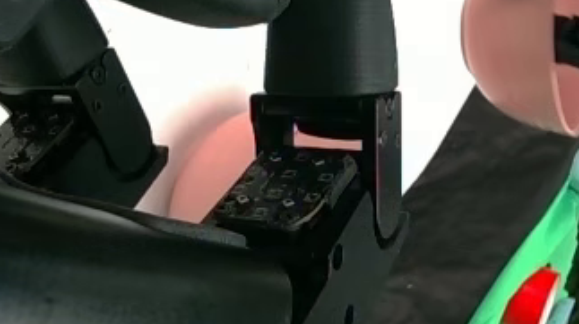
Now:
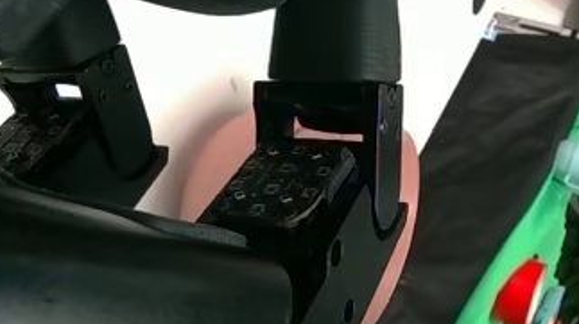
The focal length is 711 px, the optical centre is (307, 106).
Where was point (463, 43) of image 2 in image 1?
hidden
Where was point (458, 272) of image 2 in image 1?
[468, 278]
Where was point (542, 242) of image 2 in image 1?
[555, 251]
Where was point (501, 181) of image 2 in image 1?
[515, 187]
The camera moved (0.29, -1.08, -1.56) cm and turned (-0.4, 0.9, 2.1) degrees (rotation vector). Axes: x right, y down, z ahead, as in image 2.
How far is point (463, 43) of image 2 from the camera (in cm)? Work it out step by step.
In image 1: hidden, so can't triangulate
Estimated depth ≈ 78.7 cm
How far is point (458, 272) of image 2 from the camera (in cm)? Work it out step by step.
In image 1: (468, 278)
Lens distortion: small
Without the rotation = (468, 278) rotated by (0.4, -0.9, -2.1) degrees = (462, 266)
Parallax in y = 266 - 272 = -6 px, too small to triangulate
Estimated depth ≈ 89.9 cm
